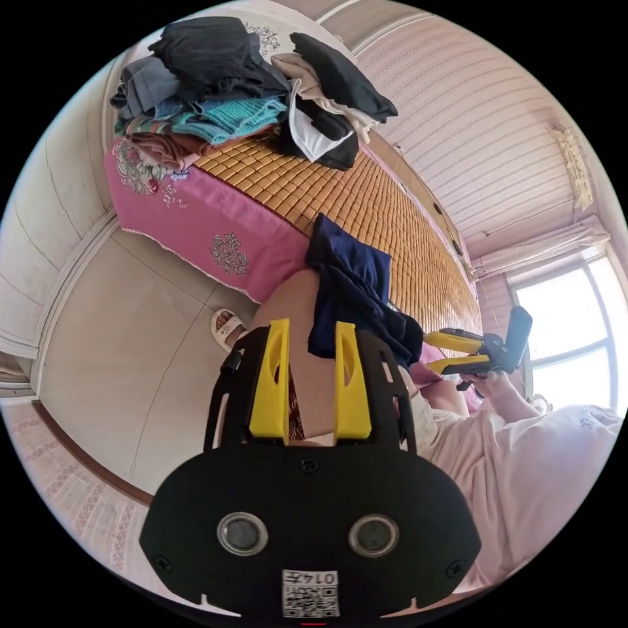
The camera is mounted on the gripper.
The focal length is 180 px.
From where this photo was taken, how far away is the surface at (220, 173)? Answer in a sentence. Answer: Measured from the camera, the surface at (220, 173) is 24.3 centimeters away.
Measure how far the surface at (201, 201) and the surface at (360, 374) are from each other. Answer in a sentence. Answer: In the real scene, the surface at (201, 201) and the surface at (360, 374) are separated by 38.6 centimeters, point to point.
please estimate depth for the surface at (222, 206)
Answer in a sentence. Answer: From the viewpoint of this photo, the surface at (222, 206) is 27.3 centimeters away.
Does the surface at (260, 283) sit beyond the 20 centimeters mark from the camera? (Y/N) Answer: Y
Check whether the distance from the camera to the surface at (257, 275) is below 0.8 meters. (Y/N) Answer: Y
